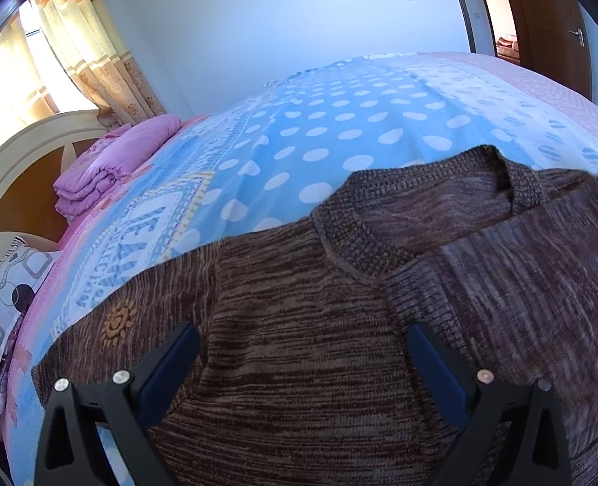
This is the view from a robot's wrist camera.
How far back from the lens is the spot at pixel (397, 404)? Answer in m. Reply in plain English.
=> The spot at pixel (397, 404) has a depth from the camera of 0.084 m.
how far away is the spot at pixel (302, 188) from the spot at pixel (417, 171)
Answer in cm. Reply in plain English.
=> distance from the spot at pixel (417, 171) to the spot at pixel (302, 188) is roughly 10.5 cm
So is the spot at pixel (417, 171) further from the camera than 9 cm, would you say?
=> Yes
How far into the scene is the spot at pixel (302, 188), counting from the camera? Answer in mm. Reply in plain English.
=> Looking through the camera, the spot at pixel (302, 188) is about 230 mm away.
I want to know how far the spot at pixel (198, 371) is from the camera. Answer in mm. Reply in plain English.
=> Relative to the camera, the spot at pixel (198, 371) sits at a depth of 124 mm.
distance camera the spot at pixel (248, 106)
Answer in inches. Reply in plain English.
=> The range from the camera to the spot at pixel (248, 106) is 25.3 in.
